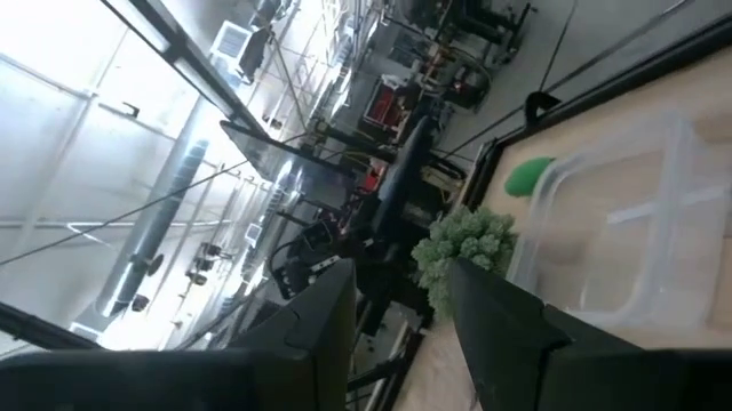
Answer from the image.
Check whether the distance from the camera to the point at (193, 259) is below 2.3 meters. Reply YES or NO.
NO.
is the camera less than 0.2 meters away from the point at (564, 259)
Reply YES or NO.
NO.
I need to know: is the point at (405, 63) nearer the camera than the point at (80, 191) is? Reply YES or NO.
NO.
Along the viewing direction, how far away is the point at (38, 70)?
2.29 meters.
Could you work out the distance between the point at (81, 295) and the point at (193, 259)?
1.22 meters.
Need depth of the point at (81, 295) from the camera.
3.38 meters.
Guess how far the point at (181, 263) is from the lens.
4.31 meters.
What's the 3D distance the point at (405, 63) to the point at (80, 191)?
3.94 meters.
